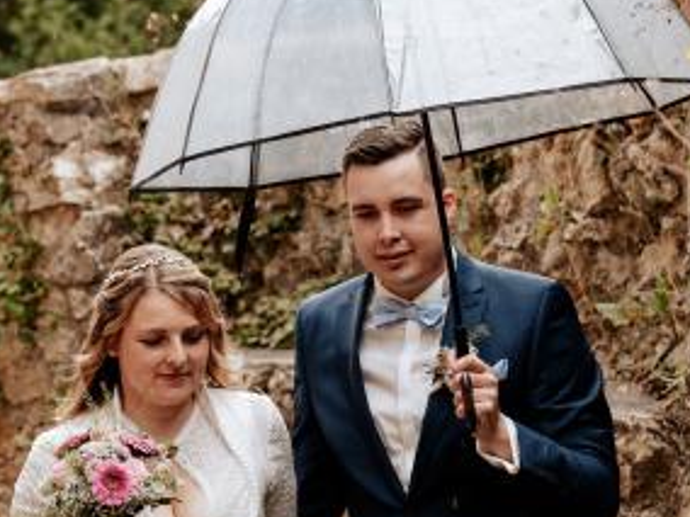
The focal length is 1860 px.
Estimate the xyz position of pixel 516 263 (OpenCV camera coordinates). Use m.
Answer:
(0.62, 0.02, 6.79)

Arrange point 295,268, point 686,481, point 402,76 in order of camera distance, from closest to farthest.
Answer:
point 402,76 < point 686,481 < point 295,268

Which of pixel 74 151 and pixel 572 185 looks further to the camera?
pixel 74 151

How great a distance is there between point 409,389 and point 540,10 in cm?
86

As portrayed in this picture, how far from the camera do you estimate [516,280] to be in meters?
3.93

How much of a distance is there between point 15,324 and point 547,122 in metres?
4.22

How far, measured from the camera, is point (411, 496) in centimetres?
386

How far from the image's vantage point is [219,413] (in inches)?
169

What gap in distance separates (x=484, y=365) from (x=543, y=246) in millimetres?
3070

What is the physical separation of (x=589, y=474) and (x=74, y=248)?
15.0 feet

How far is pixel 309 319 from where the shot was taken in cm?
415

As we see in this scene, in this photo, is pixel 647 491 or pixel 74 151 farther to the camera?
pixel 74 151

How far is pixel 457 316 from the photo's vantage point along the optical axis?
3759 millimetres

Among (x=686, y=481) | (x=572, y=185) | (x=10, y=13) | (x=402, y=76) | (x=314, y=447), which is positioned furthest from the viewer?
(x=10, y=13)

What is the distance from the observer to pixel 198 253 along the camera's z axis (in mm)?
8049

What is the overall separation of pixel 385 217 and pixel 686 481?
2.07 m

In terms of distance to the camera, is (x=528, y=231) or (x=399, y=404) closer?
(x=399, y=404)

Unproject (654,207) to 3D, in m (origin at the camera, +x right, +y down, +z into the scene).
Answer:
(1.04, -0.17, 6.34)

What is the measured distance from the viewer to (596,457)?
150 inches

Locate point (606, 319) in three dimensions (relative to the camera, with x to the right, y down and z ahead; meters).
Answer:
(0.89, 0.21, 6.39)

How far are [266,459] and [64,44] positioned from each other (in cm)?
817

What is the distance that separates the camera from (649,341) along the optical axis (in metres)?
6.29

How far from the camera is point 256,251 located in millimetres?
7988
